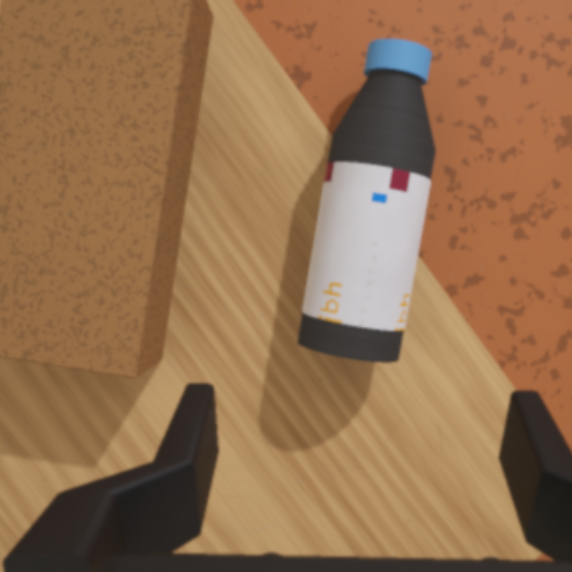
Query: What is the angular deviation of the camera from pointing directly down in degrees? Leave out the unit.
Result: 4
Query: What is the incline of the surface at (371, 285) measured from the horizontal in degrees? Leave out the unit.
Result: 8
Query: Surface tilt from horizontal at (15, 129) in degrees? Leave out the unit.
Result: 0
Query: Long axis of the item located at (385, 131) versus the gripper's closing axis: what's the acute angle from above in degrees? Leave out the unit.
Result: 82
